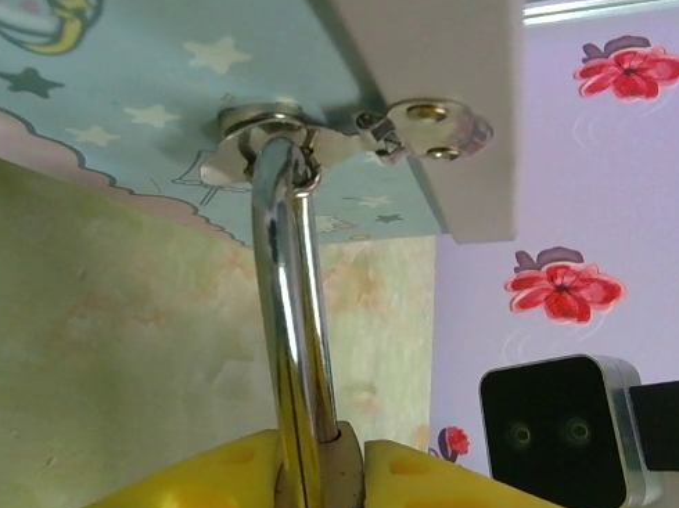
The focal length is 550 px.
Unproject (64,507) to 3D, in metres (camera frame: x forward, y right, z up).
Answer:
(0.101, -0.053, -0.048)

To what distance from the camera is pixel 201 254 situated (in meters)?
0.149

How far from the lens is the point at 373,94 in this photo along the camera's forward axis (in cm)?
6.8

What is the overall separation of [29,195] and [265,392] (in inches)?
4.42

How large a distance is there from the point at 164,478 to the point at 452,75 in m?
0.064

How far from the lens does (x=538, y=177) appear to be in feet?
2.149

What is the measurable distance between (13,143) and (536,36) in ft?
2.424

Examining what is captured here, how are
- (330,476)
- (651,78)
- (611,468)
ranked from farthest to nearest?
1. (651,78)
2. (611,468)
3. (330,476)

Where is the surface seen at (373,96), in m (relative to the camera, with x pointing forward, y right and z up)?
(0.068, 0.004, 0.020)

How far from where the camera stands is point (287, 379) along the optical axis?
69 millimetres

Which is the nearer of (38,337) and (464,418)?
(38,337)

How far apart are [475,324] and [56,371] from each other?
572 millimetres

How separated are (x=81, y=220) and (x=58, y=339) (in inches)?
0.93

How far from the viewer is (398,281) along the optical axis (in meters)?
0.403

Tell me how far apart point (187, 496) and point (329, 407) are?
23 millimetres

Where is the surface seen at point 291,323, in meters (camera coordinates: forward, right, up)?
(0.069, -0.006, -0.009)

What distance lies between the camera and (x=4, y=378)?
0.293 ft

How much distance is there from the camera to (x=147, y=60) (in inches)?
2.40

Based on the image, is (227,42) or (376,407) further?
(376,407)

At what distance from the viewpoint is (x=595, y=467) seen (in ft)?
0.491

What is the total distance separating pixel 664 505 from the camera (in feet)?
0.484

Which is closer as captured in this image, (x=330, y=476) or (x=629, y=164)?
(x=330, y=476)

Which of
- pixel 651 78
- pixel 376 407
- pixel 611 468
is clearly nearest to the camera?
pixel 611 468
